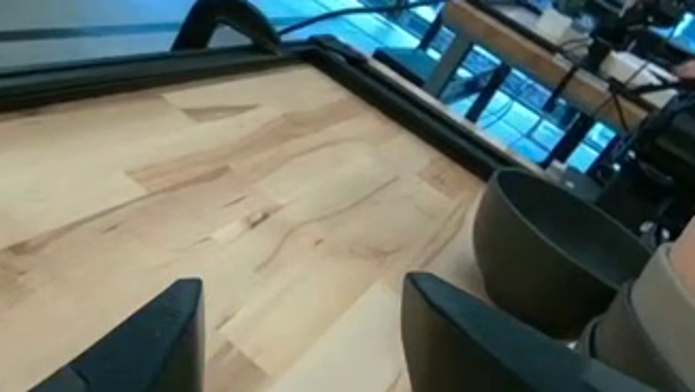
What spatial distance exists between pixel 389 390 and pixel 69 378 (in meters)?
0.326

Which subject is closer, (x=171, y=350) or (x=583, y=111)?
(x=171, y=350)

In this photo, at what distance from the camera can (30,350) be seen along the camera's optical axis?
0.268 metres

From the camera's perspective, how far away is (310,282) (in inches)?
16.70

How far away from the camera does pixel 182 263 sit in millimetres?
370

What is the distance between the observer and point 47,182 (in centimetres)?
36.2

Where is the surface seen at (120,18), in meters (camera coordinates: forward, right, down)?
(2.893, -0.991, -0.779)

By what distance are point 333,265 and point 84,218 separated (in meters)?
0.167

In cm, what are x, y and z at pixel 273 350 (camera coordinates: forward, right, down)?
(35.3, -3.8, 7.9)

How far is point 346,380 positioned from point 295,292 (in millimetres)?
63

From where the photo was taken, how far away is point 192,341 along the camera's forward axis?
88mm

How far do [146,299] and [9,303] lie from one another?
69mm

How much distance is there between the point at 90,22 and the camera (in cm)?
270.9

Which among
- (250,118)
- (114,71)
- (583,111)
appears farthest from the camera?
(583,111)

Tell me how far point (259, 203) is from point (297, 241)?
0.127 ft

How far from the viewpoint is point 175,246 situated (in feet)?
1.244

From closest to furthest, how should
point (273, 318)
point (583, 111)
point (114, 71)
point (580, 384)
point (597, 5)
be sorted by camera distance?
point (580, 384), point (273, 318), point (114, 71), point (583, 111), point (597, 5)

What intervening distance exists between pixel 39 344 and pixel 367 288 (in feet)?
0.748

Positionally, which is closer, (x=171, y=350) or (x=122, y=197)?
(x=171, y=350)

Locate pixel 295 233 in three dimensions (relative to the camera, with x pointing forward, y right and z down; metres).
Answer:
(0.461, -0.036, 0.025)

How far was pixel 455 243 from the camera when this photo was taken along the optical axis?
0.587 m

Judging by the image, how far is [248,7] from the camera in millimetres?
687

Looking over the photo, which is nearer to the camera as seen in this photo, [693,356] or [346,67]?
[693,356]
